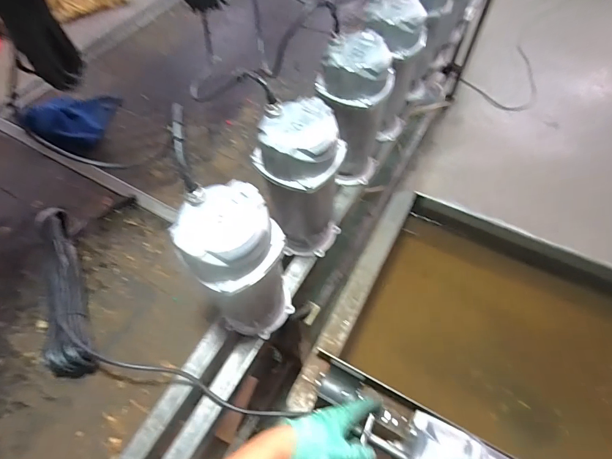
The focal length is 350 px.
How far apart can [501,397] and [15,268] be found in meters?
1.071

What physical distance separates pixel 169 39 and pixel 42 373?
1.049 m

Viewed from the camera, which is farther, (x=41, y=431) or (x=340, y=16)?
(x=340, y=16)

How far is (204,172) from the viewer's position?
856 mm

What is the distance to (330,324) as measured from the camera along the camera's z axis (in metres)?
0.667

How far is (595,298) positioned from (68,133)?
137.7 cm

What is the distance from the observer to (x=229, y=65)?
1.234 metres

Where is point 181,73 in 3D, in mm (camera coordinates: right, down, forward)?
(-397, -497, 1105)

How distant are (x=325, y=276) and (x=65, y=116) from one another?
1.045m

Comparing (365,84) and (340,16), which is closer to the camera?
(365,84)

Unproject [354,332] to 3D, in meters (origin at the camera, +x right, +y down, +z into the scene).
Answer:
(0.131, 0.279, 0.949)

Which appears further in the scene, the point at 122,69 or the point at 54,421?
the point at 122,69

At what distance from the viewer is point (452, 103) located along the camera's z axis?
2.243 metres

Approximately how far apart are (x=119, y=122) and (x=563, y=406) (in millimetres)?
1271

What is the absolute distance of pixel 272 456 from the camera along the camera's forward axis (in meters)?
0.409

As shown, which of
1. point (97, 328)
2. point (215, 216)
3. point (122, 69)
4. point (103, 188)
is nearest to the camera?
point (215, 216)

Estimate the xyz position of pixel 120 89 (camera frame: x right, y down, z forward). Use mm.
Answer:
(-586, -444, 1095)

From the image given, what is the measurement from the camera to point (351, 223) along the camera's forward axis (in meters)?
1.616

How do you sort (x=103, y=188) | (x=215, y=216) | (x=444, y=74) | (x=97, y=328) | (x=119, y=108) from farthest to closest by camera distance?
(x=444, y=74) > (x=119, y=108) > (x=103, y=188) > (x=97, y=328) > (x=215, y=216)

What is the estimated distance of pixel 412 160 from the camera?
183.4cm

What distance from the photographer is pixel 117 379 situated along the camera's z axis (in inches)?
24.17

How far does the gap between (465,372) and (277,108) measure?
68.3 cm
